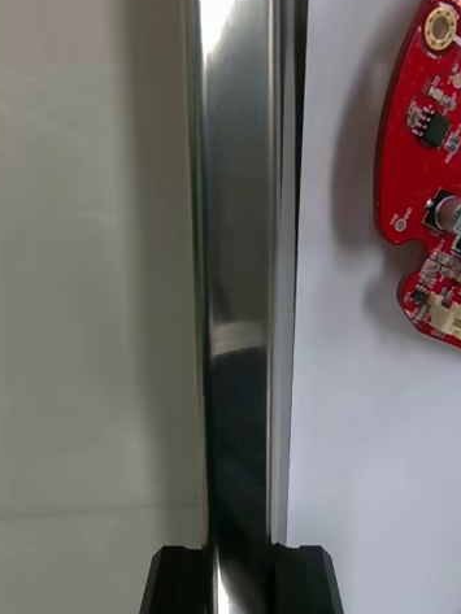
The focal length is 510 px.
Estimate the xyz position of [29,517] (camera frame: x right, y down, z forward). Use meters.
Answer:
(-0.050, 0.052, 0.127)

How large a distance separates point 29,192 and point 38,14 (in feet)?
0.106

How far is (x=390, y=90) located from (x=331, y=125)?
0.046 feet

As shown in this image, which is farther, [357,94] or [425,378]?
[425,378]

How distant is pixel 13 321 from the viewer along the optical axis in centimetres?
11.1

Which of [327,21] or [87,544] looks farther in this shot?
[87,544]

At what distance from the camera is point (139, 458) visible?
126mm

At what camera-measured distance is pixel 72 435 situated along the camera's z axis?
122mm

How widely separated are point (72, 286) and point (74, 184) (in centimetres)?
2.1

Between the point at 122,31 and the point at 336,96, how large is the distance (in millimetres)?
44

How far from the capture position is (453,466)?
0.142 m

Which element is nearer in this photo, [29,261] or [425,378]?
[29,261]

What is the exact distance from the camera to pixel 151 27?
97 millimetres

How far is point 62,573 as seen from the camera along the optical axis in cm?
13.4

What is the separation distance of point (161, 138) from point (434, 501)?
0.123 m

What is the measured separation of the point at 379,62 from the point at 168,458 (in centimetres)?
10.2

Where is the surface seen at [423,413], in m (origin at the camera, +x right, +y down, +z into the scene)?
(0.052, 0.028, 0.135)

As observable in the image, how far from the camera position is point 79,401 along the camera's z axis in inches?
4.69

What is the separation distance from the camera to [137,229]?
0.357 feet

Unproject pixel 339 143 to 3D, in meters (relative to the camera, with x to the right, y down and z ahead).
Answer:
(0.023, -0.035, 0.108)

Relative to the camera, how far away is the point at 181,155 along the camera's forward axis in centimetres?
10.5
